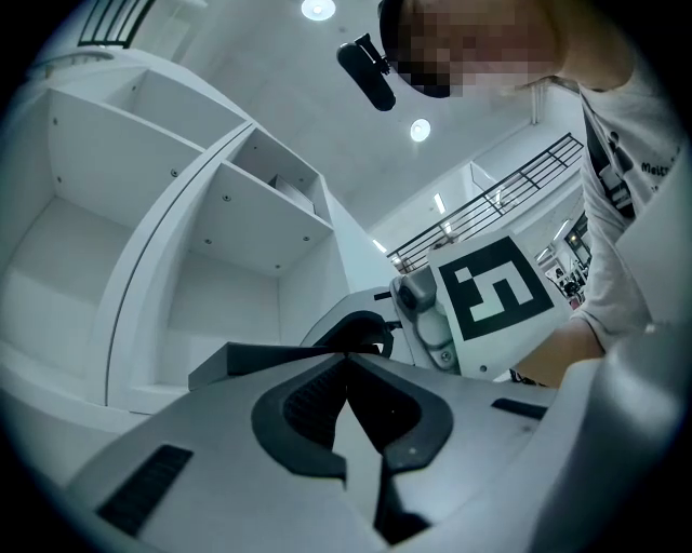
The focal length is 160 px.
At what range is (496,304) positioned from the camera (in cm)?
6.3

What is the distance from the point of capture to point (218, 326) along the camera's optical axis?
297 millimetres

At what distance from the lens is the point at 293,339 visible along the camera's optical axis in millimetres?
386

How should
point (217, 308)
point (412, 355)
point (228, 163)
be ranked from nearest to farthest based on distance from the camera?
point (412, 355)
point (228, 163)
point (217, 308)

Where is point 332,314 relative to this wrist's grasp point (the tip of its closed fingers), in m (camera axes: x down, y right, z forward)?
(-0.017, -0.022, 0.035)

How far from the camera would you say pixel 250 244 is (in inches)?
14.72

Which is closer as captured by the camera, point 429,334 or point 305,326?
point 429,334

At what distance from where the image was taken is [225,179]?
0.773ft

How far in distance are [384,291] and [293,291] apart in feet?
1.186

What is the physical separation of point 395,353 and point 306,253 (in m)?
0.400

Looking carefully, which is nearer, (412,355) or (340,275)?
(412,355)

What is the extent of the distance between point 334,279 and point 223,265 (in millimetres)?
302

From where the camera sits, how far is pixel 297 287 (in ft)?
1.424

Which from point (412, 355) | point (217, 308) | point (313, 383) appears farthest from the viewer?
point (217, 308)

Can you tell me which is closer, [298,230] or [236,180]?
[236,180]

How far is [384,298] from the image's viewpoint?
0.127 meters

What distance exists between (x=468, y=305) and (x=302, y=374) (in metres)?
0.091

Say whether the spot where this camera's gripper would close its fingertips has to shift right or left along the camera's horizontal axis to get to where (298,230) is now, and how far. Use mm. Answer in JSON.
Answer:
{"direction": "left", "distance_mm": 129}

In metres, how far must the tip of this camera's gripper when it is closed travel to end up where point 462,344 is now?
0.067

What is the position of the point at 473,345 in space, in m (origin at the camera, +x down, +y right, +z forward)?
(0.034, 0.061, 0.064)

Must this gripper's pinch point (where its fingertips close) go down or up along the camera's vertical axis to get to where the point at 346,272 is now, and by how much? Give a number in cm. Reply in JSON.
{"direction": "up", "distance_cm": 5.8}

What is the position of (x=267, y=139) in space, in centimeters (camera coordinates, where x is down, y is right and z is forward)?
(-46.1, -27.2, 42.8)

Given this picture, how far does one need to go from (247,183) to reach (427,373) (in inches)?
14.69

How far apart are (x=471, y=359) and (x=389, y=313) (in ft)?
0.206

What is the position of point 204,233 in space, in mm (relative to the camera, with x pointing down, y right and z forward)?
(-95, -329, 301)

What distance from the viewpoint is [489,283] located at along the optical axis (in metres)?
0.068

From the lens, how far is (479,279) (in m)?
0.072
